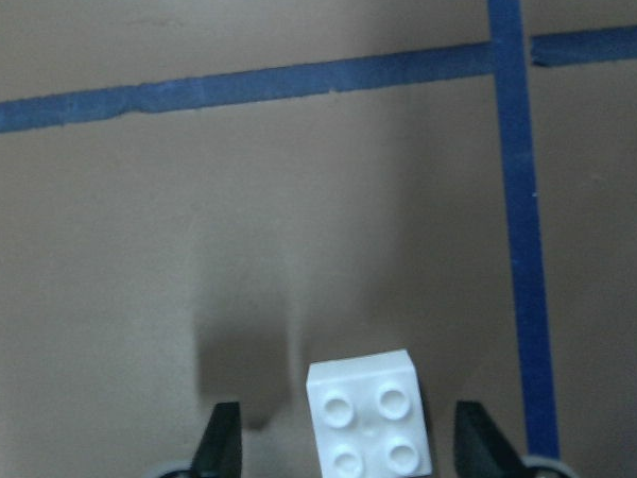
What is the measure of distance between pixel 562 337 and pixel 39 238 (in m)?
0.178

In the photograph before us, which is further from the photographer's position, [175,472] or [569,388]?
[569,388]

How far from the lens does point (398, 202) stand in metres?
0.162

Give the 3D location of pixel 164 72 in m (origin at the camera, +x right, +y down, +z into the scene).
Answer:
(-0.051, -0.055, 0.162)

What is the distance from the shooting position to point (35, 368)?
6.66 inches

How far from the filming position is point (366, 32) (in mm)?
159

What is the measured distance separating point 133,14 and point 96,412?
135 mm

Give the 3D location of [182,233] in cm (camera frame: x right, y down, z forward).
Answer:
(-4.6, -0.2, 16.5)

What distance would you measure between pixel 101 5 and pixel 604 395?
20.9 cm

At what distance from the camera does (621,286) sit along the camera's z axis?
0.160 metres

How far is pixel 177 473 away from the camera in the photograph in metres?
0.108

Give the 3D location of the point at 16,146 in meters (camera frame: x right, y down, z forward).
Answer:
(-0.102, -0.031, 0.165)

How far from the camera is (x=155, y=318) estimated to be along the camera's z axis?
0.167 meters

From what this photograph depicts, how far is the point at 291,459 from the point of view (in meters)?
0.168

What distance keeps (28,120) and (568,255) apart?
0.605 ft

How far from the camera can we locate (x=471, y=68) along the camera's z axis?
158 millimetres

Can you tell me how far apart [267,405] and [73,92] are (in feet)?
0.404

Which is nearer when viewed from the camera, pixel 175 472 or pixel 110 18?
pixel 175 472

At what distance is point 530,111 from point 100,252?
15.0 cm

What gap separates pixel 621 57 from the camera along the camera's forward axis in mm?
157
